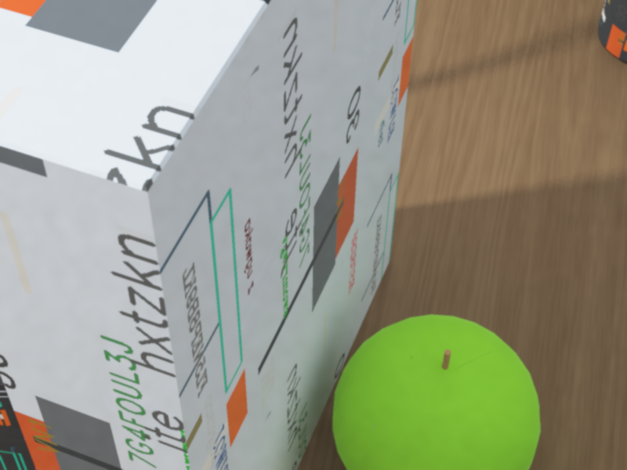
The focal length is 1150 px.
Work out which of the spot at 402,324 and the spot at 390,316 is closer to the camera. Reply in plain English. Answer: The spot at 402,324, by the look of it.
Which is nearer to the camera, would you say: the spot at 481,168 or the spot at 168,4? Reply in plain English. Answer: The spot at 168,4 is in front.
Out of the spot at 162,341 and the spot at 320,98, which one is the farther away? Reply in plain English. Answer: Farther: the spot at 320,98
How far away does the spot at 114,271 sit from the point where this was shot? (Unit: millimeters) Reply in plain English. Answer: Maybe 261 mm.
Any idea how far the spot at 114,271 is from the spot at 320,98? (Unit: millimeters) Reply in plain English. Answer: 105 mm or so.
Distance of the spot at 390,316 relative to the spot at 481,168? (Unit: millimeters) Reply in plain English. Answer: Around 107 mm.
